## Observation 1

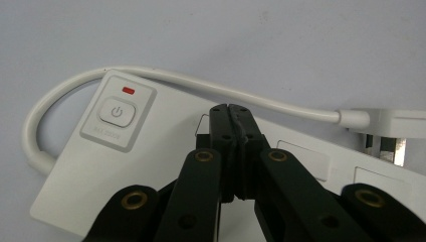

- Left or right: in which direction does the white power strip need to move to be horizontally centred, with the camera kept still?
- Right
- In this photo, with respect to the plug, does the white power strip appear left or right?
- Left
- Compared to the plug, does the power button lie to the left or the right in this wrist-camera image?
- Left
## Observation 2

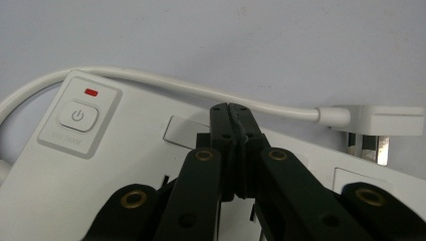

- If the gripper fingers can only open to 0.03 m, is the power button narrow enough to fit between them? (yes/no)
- Yes
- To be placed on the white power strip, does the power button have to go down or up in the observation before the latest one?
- Down
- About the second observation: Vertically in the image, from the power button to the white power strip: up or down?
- Down
